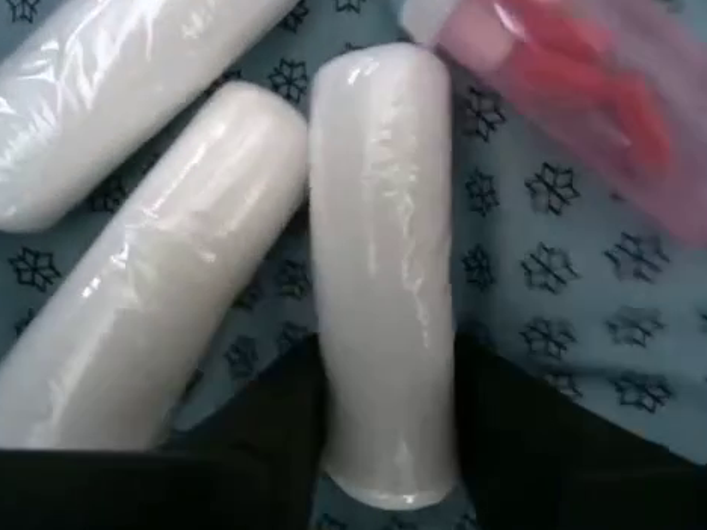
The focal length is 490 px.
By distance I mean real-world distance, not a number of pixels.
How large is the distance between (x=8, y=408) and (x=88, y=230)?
1.43 inches

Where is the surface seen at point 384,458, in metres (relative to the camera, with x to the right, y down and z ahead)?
(0.005, 0.034, 0.085)

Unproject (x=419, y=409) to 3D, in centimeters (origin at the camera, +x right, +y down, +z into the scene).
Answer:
(1.1, 2.5, 8.4)

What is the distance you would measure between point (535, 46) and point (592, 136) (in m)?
0.021

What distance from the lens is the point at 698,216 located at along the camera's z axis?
10.0 centimetres

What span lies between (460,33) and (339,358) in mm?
65

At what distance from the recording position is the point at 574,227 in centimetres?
10.5

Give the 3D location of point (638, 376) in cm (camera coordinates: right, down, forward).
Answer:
(6.0, 2.4, 10.4)

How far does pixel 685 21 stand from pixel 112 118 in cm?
11.2

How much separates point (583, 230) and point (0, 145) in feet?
0.364

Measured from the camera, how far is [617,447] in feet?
0.202

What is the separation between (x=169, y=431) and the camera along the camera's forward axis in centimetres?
9.4

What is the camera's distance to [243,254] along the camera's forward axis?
0.088 m

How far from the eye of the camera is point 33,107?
0.080 metres

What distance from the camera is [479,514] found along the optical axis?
0.086m

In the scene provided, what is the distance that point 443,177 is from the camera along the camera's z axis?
8.6 centimetres

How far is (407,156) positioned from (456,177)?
0.027 m

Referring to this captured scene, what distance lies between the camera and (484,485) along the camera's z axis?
0.083 meters
